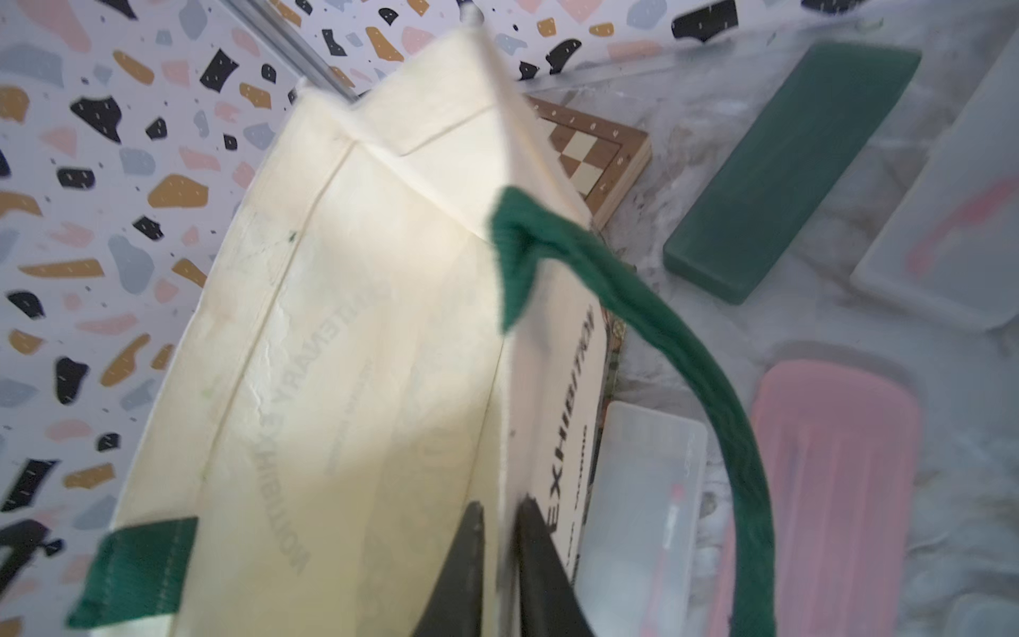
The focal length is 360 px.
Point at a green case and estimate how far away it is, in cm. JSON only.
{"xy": [789, 170], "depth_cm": 26.4}
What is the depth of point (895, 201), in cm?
24.8
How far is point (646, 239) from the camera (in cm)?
32.2
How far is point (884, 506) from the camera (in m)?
0.209
